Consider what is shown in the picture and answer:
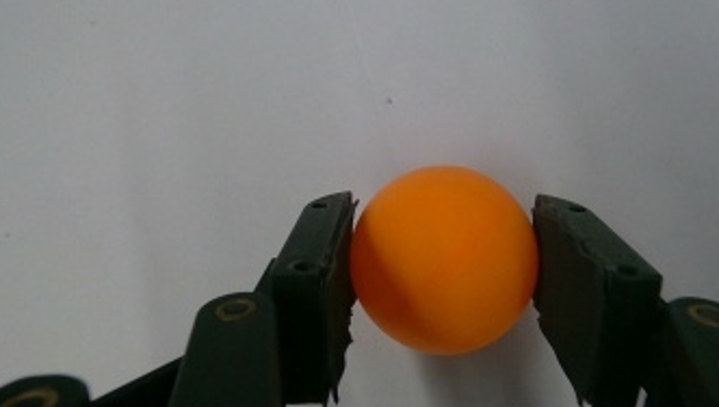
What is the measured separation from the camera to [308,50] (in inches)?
5.72

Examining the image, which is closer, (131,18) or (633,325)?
(633,325)

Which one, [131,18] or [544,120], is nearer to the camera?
[544,120]

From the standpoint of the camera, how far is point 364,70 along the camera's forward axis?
0.141 metres

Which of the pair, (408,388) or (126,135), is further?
(126,135)

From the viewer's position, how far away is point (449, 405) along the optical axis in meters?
0.121

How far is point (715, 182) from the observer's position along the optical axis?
0.382ft

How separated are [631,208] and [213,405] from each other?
11.4 cm

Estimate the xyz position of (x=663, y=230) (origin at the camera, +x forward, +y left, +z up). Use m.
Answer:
(0.117, -0.080, -0.007)

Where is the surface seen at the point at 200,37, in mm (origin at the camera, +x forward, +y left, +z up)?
(153, 50, 53)

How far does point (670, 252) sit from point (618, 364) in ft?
0.224

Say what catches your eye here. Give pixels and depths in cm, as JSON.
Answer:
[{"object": "plain orange ball", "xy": [447, 258], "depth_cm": 7.1}]

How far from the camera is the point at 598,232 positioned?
75mm

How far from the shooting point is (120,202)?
149mm

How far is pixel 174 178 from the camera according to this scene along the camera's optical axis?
0.481 ft

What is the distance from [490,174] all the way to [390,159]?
28mm

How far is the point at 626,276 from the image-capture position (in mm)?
63

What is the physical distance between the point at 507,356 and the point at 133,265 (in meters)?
0.110
